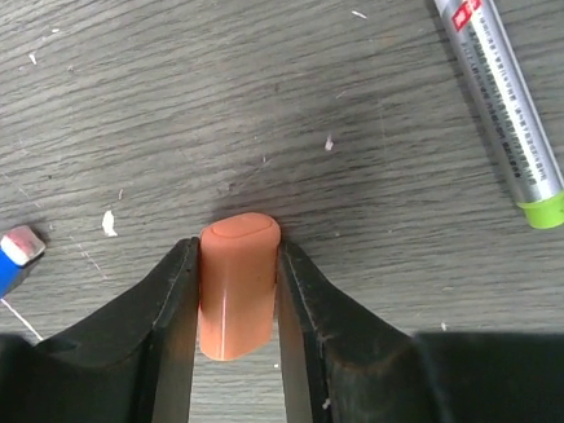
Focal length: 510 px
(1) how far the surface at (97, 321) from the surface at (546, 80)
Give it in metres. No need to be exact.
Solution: About 0.11 m.
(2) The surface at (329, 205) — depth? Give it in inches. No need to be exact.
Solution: About 6 in.
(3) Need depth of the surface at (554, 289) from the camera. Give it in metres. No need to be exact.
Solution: About 0.13 m.
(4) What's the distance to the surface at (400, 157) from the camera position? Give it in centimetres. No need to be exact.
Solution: About 13 cm.
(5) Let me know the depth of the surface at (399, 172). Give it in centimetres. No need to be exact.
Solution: About 13 cm.
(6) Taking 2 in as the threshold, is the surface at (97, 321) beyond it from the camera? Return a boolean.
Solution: True
